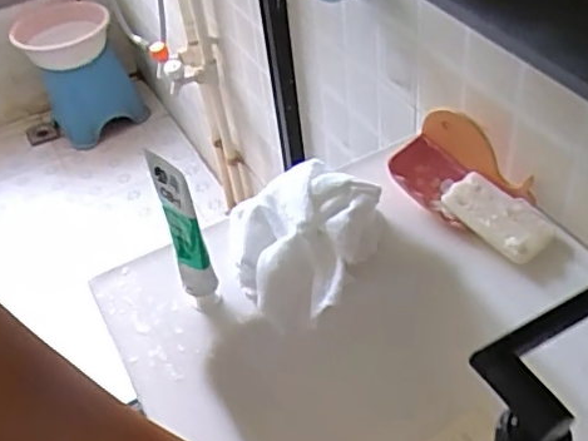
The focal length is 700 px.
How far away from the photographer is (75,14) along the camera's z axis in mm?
2617

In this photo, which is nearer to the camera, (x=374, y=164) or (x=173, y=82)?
(x=374, y=164)

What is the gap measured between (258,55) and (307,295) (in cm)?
89.3

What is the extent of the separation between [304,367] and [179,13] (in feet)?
4.368

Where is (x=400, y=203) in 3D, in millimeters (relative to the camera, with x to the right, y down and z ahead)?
(122, -19, 798)

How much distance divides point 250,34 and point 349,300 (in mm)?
908

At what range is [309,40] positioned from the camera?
3.898 feet

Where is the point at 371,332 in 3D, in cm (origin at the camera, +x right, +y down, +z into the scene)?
(8.1, 11.7, 72.7)

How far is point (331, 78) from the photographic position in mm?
1174

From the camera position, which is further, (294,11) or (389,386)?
(294,11)

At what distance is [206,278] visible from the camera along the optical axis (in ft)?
2.303

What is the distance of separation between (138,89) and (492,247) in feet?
7.567

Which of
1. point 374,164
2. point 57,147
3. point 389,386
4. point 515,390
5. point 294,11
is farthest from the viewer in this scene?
point 57,147

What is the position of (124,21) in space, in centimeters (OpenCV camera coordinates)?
(-58.1, -68.2, 243.1)

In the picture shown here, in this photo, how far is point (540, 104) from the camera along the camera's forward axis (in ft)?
2.246

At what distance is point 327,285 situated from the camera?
72.3 centimetres

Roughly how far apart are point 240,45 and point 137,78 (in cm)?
135.5

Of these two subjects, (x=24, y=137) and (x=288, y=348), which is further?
(x=24, y=137)

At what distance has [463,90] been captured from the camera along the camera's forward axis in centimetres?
79.7

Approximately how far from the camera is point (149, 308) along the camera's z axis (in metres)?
0.756

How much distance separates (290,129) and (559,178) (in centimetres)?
82.0

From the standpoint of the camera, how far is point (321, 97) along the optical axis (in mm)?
1243

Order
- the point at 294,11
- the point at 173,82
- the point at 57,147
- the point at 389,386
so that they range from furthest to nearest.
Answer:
the point at 57,147 → the point at 173,82 → the point at 294,11 → the point at 389,386
